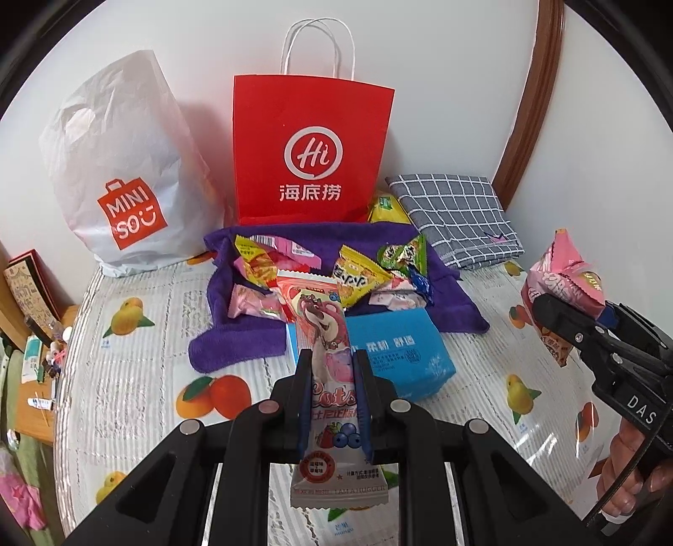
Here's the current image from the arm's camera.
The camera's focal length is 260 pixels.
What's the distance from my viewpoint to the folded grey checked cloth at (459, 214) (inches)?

The folded grey checked cloth at (459, 214) sits about 20 in away.

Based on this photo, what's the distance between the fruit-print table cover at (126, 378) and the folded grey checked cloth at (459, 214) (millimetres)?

646 mm or so.

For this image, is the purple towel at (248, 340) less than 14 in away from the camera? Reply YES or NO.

YES

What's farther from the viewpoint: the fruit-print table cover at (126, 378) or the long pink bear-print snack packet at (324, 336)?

That's the fruit-print table cover.

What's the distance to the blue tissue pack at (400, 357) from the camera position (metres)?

0.23 m.

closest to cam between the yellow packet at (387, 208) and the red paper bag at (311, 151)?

The closer one is the red paper bag.

